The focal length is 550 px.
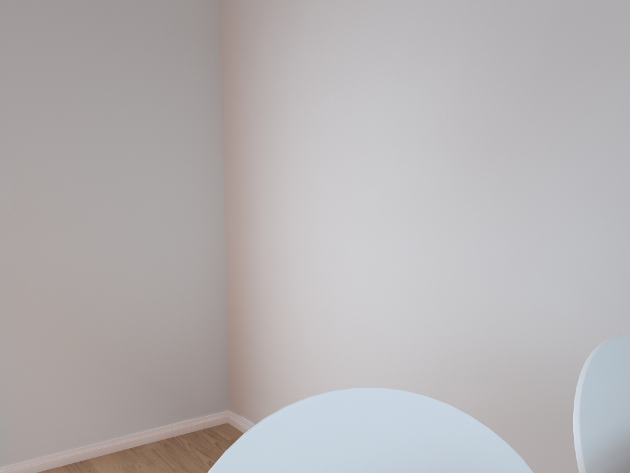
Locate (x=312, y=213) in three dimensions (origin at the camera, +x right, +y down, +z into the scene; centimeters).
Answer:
(-1, -9, 218)

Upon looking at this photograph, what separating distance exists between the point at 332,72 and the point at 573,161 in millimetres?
1006

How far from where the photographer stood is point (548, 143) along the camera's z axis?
137cm

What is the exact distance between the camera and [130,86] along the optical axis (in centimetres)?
249

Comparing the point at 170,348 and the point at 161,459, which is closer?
the point at 161,459

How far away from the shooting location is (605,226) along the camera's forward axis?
4.16 ft

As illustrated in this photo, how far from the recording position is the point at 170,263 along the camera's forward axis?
8.63 feet

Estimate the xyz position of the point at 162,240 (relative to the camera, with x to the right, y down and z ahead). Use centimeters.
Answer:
(-73, 2, 260)

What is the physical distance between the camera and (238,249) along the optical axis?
270 cm

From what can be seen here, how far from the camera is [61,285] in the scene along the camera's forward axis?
7.68 feet

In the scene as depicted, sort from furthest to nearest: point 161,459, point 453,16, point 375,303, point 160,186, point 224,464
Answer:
1. point 160,186
2. point 161,459
3. point 375,303
4. point 453,16
5. point 224,464

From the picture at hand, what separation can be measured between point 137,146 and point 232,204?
53 centimetres

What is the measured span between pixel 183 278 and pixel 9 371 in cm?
84

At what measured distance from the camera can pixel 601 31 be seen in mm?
1256

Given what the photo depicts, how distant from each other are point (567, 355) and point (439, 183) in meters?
0.59

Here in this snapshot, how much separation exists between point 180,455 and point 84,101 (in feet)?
5.34

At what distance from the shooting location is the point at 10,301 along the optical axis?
2226 mm

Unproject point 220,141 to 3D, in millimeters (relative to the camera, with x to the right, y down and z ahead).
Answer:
(-483, -485, 2771)

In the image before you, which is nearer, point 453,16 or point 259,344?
point 453,16

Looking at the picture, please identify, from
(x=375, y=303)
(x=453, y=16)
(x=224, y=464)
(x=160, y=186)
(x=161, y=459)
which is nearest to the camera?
(x=224, y=464)

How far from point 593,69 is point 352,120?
0.85 m

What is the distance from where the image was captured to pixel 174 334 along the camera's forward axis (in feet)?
8.70

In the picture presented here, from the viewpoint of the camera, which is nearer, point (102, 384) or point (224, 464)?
point (224, 464)
